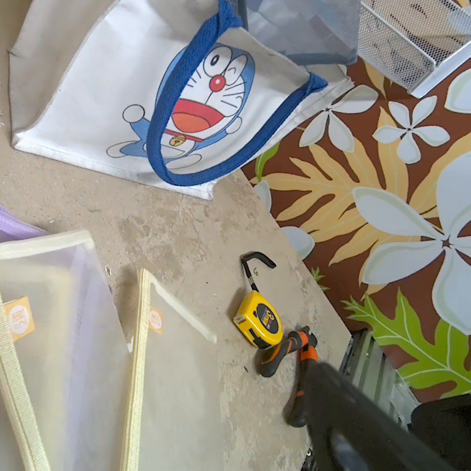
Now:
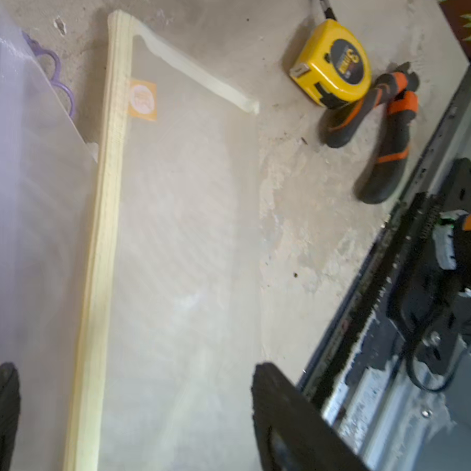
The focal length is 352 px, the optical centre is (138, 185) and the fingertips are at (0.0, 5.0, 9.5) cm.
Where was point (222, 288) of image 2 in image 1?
out of view
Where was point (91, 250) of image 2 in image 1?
[130, 407]
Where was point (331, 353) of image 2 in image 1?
out of view
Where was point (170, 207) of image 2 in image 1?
[167, 395]
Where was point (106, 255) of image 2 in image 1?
[137, 413]
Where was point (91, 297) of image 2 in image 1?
[130, 444]
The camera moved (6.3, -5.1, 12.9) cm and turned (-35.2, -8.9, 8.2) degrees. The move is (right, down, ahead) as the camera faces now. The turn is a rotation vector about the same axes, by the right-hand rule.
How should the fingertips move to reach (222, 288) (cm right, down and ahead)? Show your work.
Match in image 1: out of view, so can't triangulate
Depth ≈ 20.9 cm
Right of the camera ≈ 5.0 cm
Down from the camera ≈ 5.7 cm
Offset = (right, down, depth) - fingertips = (5.0, 5.7, 20.9) - (0.0, 5.0, 9.5) = (5.0, 0.7, 11.4) cm
Between the fingers? no
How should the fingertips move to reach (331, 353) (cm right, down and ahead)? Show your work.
Match in image 1: out of view, so can't triangulate
Depth ≈ 24.2 cm
Right of the camera ≈ 13.3 cm
Down from the camera ≈ 10.8 cm
Offset = (right, down, depth) - fingertips = (13.3, 10.8, 24.2) - (0.0, 5.0, 9.5) = (13.3, 5.8, 14.7) cm
Between the fingers? no
